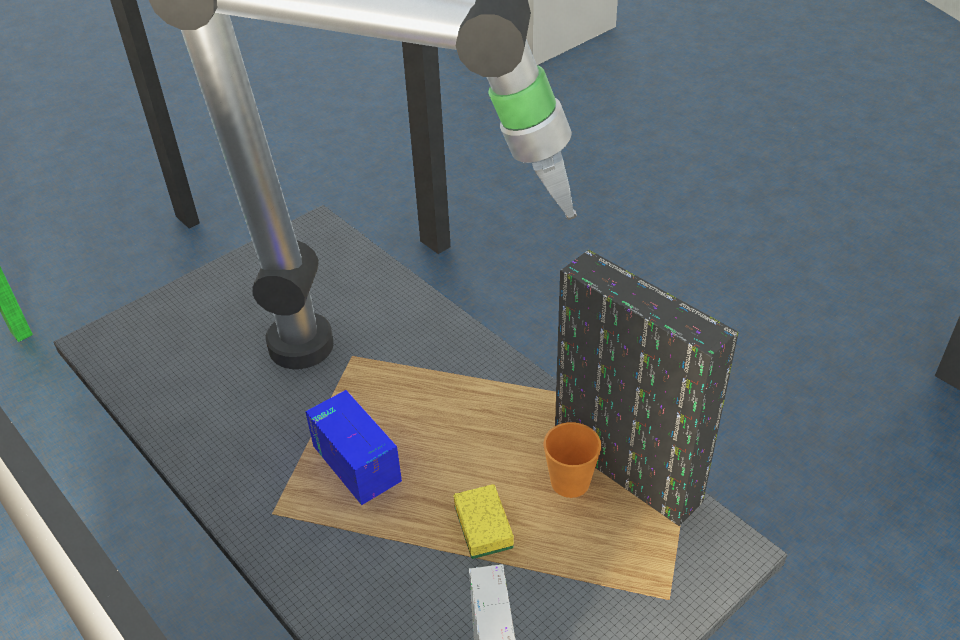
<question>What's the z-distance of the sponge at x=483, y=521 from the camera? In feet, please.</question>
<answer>4.1</answer>
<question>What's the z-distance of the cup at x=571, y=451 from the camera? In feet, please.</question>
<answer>4.4</answer>
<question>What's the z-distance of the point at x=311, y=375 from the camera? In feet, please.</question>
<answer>4.9</answer>
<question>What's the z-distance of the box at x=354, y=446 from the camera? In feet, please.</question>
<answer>4.2</answer>
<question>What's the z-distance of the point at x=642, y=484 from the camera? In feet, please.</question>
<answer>4.2</answer>
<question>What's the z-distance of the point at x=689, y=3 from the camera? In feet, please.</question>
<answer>13.8</answer>
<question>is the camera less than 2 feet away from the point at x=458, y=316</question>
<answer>No.</answer>
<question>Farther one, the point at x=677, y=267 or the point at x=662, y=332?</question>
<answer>point at x=677, y=267</answer>
